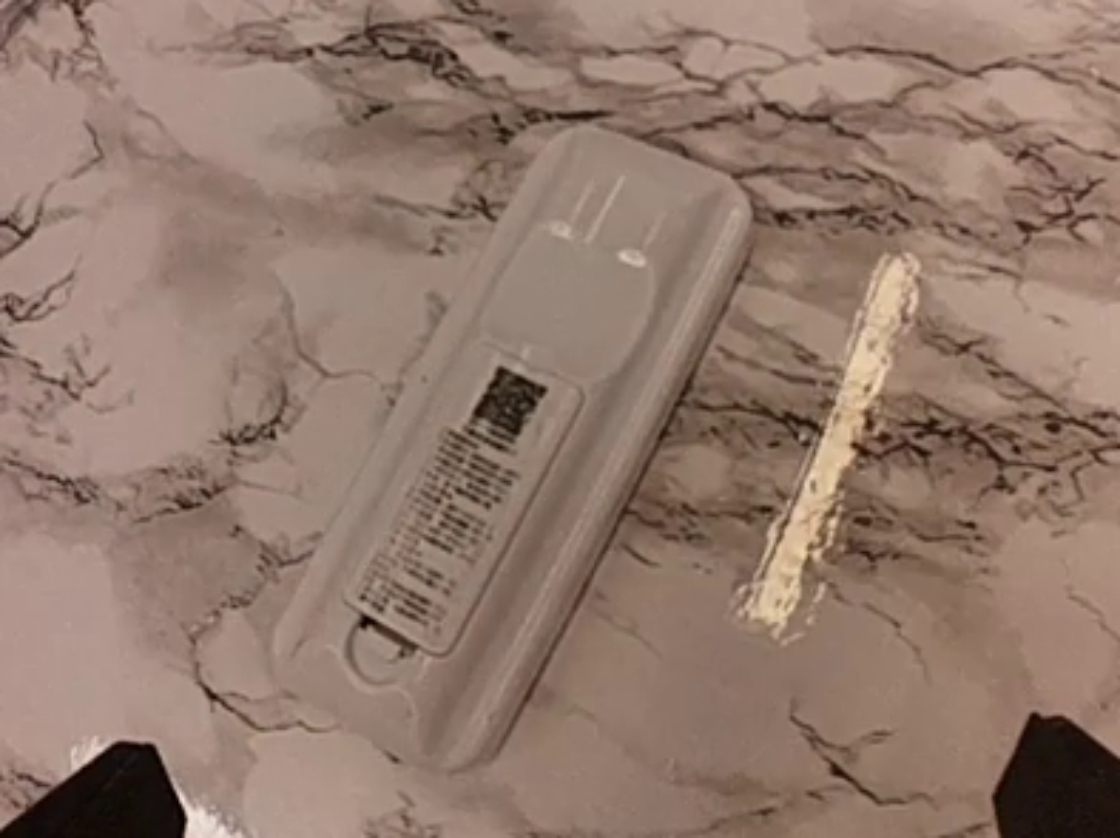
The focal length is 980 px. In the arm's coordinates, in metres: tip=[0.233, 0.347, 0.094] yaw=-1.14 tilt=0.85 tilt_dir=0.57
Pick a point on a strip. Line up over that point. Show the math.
Strip: pixel (805, 526)
Going straight down, the gripper lands at: (655, 741)
Offset right in the image ≈ 0.031 m
Offset up in the image ≈ 0.041 m
Image right, in the arm's axes = (cos(yaw), sin(yaw)) = (cos(-1.14), sin(-1.14)) = (0.418, -0.909)
Image up, in the arm's axes = (-sin(yaw), cos(yaw)) = (0.909, 0.418)
Move = offset right × image right + offset up × image up = 0.031 × (0.418, -0.909) + 0.041 × (0.909, 0.418) = (0.050, -0.011) m
Target = tip + move = (0.233, 0.347) + (0.050, -0.011) = (0.283, 0.336) m
Length of the move = √(0.050² + (-0.011)²) = 0.051 m
Lined up already (within 0.02 m)? 0.051 ≥ 0.02, so no
